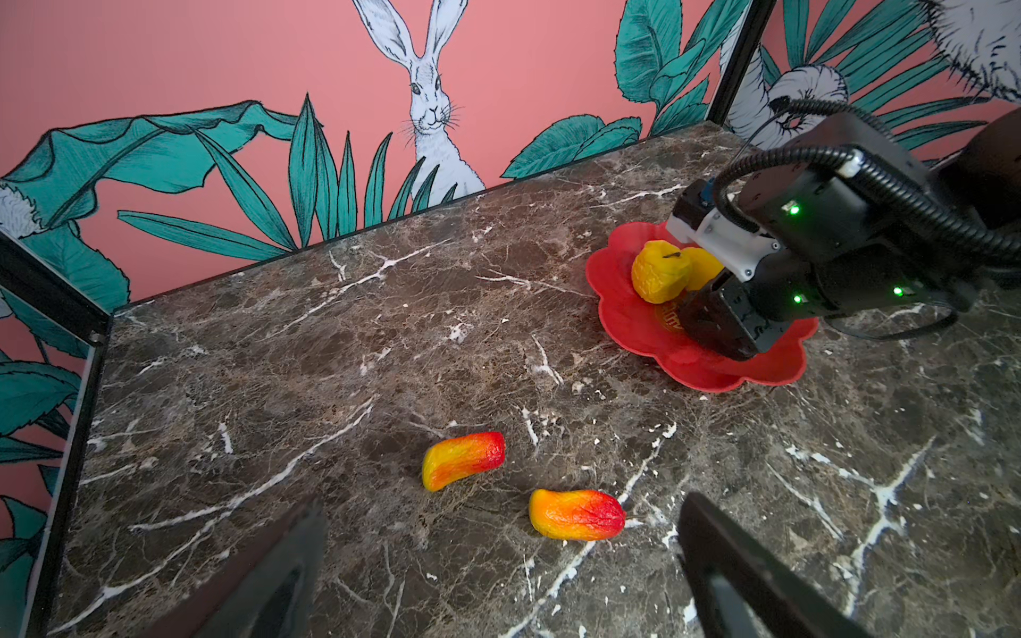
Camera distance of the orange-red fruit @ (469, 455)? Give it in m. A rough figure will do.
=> 0.33
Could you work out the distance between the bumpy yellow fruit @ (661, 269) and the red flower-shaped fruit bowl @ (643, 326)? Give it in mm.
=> 67
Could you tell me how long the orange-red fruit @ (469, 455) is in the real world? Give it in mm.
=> 80
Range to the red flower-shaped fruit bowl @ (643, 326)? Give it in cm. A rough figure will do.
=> 43
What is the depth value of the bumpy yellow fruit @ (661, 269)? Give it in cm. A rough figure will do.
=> 43
